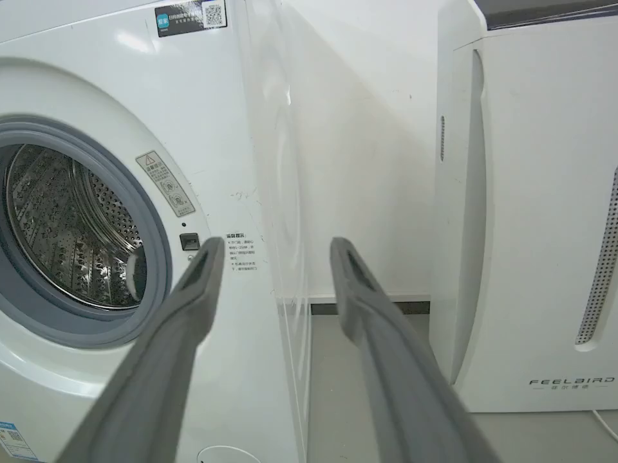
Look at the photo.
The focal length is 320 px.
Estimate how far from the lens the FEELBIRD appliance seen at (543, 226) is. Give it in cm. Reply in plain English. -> The depth of the FEELBIRD appliance seen at (543, 226) is 48.5cm.
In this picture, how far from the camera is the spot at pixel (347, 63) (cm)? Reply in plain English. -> From the lens, the spot at pixel (347, 63) is about 75.4cm away.
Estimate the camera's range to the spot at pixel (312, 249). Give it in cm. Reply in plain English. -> Relative to the camera, the spot at pixel (312, 249) sits at a depth of 92.3cm.
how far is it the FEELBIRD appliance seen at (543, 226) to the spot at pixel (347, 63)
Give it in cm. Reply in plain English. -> Taking depth into account, the FEELBIRD appliance seen at (543, 226) and the spot at pixel (347, 63) are 53.2cm apart.
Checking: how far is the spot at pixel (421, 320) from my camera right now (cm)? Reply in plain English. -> The distance from the camera to the spot at pixel (421, 320) is 93.3cm.
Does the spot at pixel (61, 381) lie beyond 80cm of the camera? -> Nope
